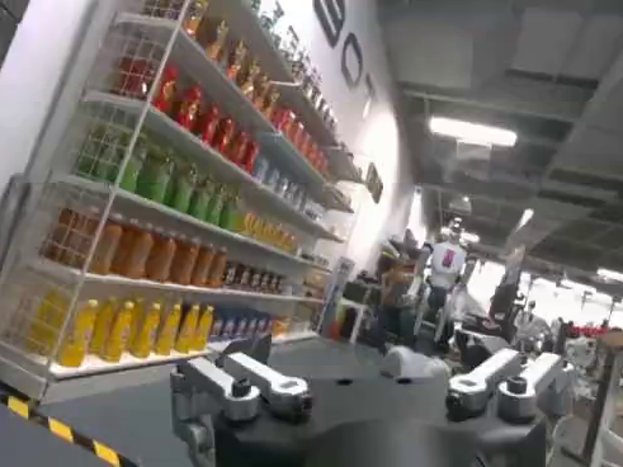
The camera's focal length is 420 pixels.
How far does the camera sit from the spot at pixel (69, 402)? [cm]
163.0 cm from the camera.
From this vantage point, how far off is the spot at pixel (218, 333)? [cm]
The spot at pixel (218, 333) sits about 290.8 cm away.
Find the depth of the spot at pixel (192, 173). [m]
That's 2.089 m.
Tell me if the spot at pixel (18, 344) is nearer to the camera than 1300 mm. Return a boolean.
False
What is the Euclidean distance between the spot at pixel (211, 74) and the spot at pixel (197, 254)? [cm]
Around 94.6 cm.
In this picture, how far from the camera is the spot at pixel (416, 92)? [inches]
Its depth is about 219.3 in.
